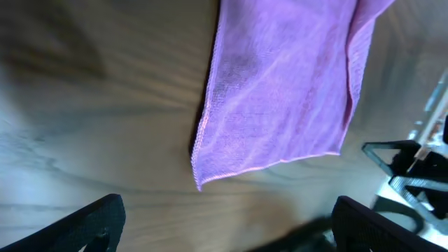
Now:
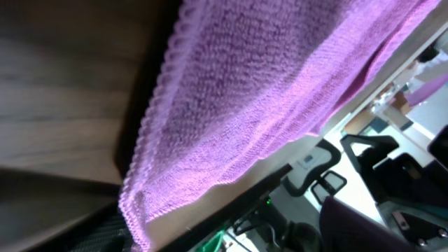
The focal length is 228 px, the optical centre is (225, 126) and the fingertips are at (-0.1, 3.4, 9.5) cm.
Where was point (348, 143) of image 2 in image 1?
[372, 150]
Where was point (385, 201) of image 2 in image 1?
[396, 177]
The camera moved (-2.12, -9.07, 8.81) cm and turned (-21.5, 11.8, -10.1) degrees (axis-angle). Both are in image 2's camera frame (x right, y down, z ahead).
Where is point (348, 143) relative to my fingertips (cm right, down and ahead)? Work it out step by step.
Same point in image 1: (372, 150)
Lens distortion: small
With the camera's turn undone = (372, 150) rotated by (21.5, -11.8, 10.1) degrees = (315, 85)
Shift in y = 85 - 143 = -58 px
Pixels from centre = 85 - 126 = -41 px
Depth = (focal length * move down - pixels from centre * move ahead) / shift = (228 * (-9.07) - (-41) * 8.81) / (-58) = (-2067.96 - (-361.21)) / (-58) = -1706.75 / (-58) = 29.4 cm
Right of the camera ≈ 16.0 cm
Down from the camera ≈ 2.2 cm
Offset = (right, down, depth) - fingertips = (16.0, 2.2, 29.4) - (-0.1, 3.4, 9.5) = (16.1, -1.2, 19.9) cm
Between the fingers? no
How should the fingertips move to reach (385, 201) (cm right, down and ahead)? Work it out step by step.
Same point in image 1: (396, 177)
Lens distortion: small
With the camera's turn undone = (396, 177) rotated by (21.5, -11.8, 10.1) degrees = (325, 111)
Shift in y = 111 - 201 = -90 px
Pixels from centre = 111 - 126 = -15 px
Depth = (focal length * move down - pixels from centre * move ahead) / shift = (228 * (-9.07) - (-15) * 8.81) / (-90) = (-2067.96 - (-132.15)) / (-90) = -1935.81 / (-90) = 21.5 cm
Right of the camera ≈ 15.2 cm
Down from the camera ≈ 7.2 cm
Offset = (right, down, depth) - fingertips = (15.2, 7.2, 21.5) - (-0.1, 3.4, 9.5) = (15.3, 3.8, 12.0) cm
Between the fingers? no
